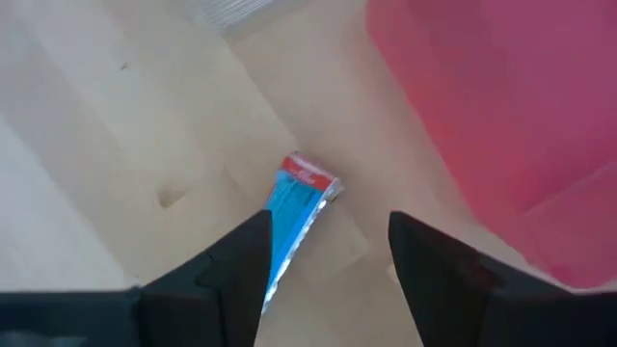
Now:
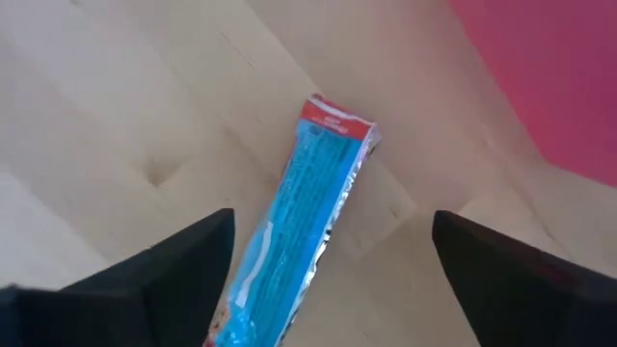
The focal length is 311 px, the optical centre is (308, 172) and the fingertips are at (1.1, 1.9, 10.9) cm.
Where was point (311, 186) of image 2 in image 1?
[281, 223]
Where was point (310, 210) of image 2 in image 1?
[275, 240]
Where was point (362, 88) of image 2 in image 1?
[332, 146]
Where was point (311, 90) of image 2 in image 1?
[291, 143]
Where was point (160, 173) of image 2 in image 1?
[168, 198]
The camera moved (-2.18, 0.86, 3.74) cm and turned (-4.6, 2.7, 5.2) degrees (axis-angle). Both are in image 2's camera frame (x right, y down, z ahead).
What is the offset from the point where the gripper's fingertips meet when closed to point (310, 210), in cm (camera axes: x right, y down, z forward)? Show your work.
In image 1: (275, 240)
Lens distortion: small
Without the rotation = (275, 240) rotated by (4.6, -2.7, -5.2) degrees = (266, 218)
Disparity in x = 266 - 310 = -44 px
Pixels from centre = 266 - 308 = -42 px
Depth = (focal length * move right - pixels from centre * move ahead) / disparity = (311 * (-2.18) - (-42) * 3.74) / (-44) = (-677.98 - (-157.08)) / (-44) = -520.9 / (-44) = 11.8 cm
Right of the camera = (x - centre x) * depth / focal length = (310 - 308) * 11.8 / 311 = 0.1 cm
Down from the camera = (y - centre y) * depth / focal length = (210 - 172) * 11.8 / 311 = 1.4 cm
From the fingertips = (right, down, depth) - fingertips = (0.1, 1.4, 11.8) - (1.1, 1.9, 10.9) = (-1.0, -0.5, 0.9) cm
Between the fingers? maybe
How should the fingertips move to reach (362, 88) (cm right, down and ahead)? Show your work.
In image 1: (332, 146)
Lens distortion: small
Without the rotation = (332, 146) rotated by (4.6, -2.7, -5.2) degrees = (314, 119)
Disparity in x = 314 - 362 = -48 px
Pixels from centre = 314 - 308 = 6 px
Depth = (focal length * move right - pixels from centre * move ahead) / disparity = (311 * (-2.18) - 6 * 3.74) / (-48) = (-677.98 - 22.44) / (-48) = -700.42 / (-48) = 14.6 cm
Right of the camera = (x - centre x) * depth / focal length = (362 - 308) * 14.6 / 311 = 2.5 cm
Down from the camera = (y - centre y) * depth / focal length = (88 - 172) * 14.6 / 311 = -3.9 cm
From the fingertips = (right, down, depth) - fingertips = (2.5, -3.9, 14.6) - (1.1, 1.9, 10.9) = (1.4, -5.8, 3.7) cm
Between the fingers? no
